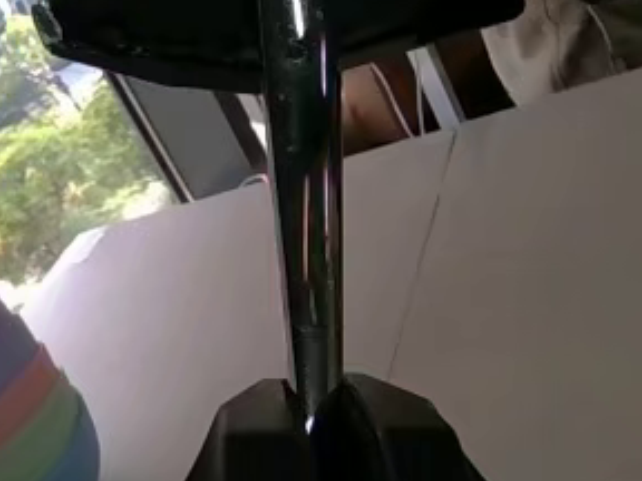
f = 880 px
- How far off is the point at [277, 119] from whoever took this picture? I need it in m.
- 0.102 m
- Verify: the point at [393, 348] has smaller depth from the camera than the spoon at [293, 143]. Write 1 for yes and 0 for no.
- 0
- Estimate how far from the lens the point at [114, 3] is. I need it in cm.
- 12.2 cm
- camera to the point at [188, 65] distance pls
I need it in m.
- 0.124 m
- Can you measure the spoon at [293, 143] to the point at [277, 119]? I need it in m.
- 0.004 m
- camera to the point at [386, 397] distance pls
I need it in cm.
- 8.5 cm
